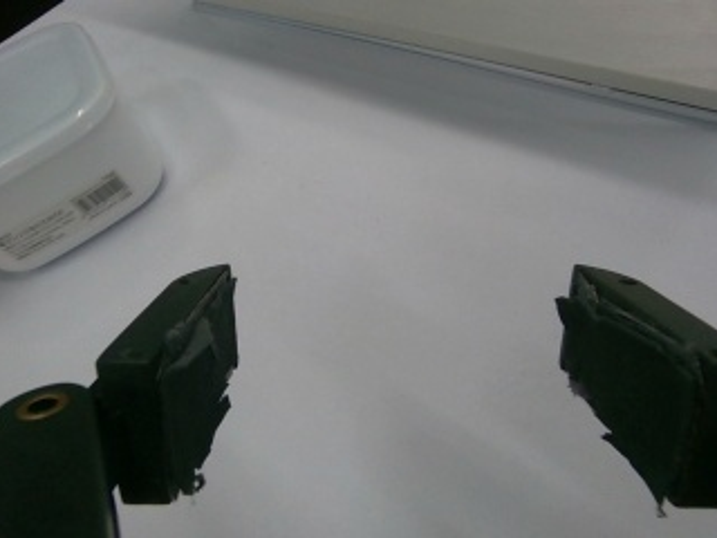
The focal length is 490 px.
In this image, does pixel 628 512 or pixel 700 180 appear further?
pixel 700 180

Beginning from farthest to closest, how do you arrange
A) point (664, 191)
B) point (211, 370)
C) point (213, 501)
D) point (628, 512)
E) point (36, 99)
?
point (36, 99) > point (664, 191) > point (213, 501) > point (628, 512) > point (211, 370)

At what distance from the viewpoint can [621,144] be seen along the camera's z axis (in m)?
0.215

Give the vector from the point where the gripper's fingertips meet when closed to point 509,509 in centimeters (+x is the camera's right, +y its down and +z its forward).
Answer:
(3.8, 6.8, 3.7)

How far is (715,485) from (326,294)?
157mm

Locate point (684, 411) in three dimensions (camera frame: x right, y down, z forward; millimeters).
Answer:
(45, 19, 66)

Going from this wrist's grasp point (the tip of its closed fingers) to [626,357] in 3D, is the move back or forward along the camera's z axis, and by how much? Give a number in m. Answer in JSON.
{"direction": "back", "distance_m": 0.034}

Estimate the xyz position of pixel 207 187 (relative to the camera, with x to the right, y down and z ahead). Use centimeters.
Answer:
(-8.3, -4.5, 26.8)

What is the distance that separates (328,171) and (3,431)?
0.205m

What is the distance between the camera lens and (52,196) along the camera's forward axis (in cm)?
22.9

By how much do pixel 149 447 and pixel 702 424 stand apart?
0.077m

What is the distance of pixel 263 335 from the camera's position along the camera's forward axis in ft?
0.679

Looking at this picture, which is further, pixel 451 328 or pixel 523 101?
pixel 523 101

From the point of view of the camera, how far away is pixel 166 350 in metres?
0.072

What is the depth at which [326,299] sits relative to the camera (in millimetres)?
209

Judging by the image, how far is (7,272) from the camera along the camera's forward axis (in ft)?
0.878

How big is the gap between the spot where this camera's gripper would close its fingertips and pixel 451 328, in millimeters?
82

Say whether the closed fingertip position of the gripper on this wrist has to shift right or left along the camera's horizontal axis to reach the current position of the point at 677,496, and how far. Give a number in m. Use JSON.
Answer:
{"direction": "right", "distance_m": 0.037}

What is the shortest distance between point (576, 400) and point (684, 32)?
18.1 centimetres

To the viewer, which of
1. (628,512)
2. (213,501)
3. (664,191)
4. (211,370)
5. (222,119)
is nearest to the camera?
(211,370)

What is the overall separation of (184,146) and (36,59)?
0.281ft

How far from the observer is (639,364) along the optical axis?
0.075 m

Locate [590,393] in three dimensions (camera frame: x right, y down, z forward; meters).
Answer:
(0.043, 0.023, 0.090)

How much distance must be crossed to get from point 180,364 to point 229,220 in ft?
0.606

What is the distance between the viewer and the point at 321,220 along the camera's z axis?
0.234 m

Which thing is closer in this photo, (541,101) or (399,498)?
(399,498)

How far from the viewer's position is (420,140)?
24.8cm
